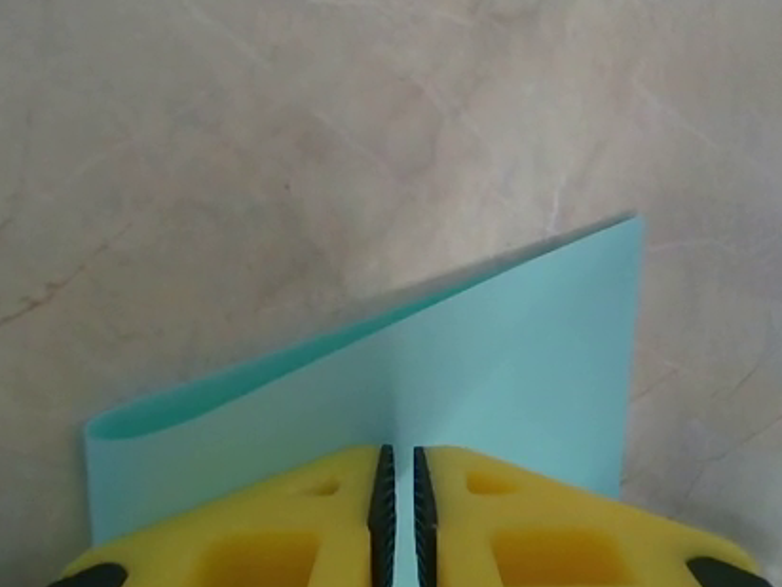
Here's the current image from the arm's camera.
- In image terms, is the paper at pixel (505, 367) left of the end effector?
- No.
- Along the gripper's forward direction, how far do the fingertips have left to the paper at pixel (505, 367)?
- I'd say 1.7 cm.
